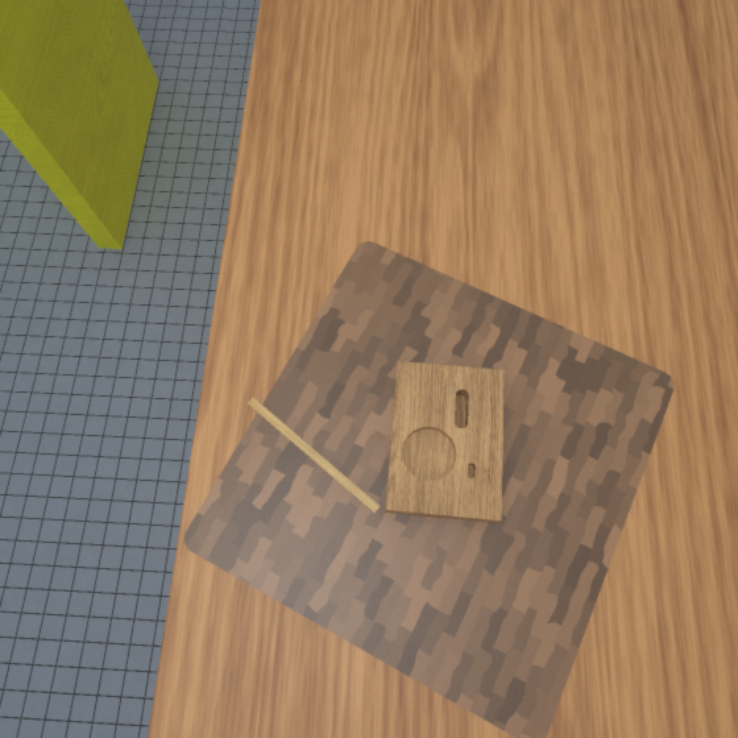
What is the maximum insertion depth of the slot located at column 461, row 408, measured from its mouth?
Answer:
0.8 inches
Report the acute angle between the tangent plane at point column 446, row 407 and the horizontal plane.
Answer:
0 deg
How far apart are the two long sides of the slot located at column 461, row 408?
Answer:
0.5 inches
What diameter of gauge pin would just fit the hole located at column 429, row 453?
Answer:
2.2 inches
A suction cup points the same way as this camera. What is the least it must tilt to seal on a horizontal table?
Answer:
20 deg
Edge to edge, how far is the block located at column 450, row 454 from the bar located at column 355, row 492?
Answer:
0.2 inches
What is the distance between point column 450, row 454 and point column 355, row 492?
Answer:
4.1 inches
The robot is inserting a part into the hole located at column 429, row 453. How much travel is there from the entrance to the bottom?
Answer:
0.4 inches
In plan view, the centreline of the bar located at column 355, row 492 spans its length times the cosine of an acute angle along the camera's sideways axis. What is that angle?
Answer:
40 deg
